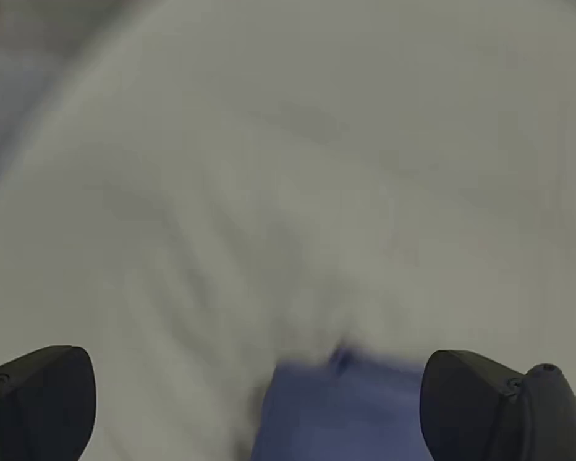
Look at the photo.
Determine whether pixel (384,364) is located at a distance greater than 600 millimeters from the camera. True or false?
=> False.
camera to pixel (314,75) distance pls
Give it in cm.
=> Approximately 33.5 centimeters.
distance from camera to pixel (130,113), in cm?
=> Approximately 32.2 centimeters.
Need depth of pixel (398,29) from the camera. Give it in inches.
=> Approximately 14.2 inches.
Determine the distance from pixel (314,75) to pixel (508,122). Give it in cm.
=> Approximately 21.9 centimeters.
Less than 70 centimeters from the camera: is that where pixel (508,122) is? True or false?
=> True.
